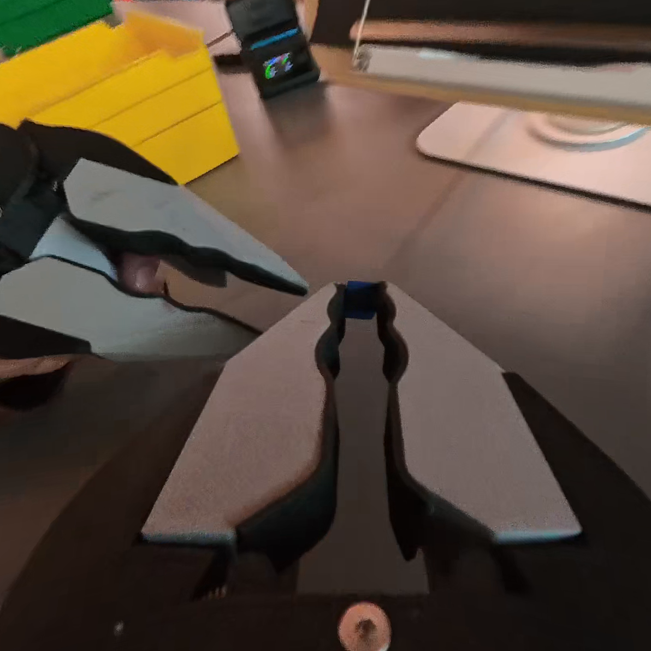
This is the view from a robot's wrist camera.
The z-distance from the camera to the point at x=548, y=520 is 2.5 inches.
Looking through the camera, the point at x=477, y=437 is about 3.0 inches away.
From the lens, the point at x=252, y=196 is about 15.1 inches away.
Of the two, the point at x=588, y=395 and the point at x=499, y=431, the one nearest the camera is the point at x=499, y=431.
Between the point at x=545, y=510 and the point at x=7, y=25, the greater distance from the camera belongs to the point at x=7, y=25.
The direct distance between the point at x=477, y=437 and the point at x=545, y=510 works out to 0.6 inches.
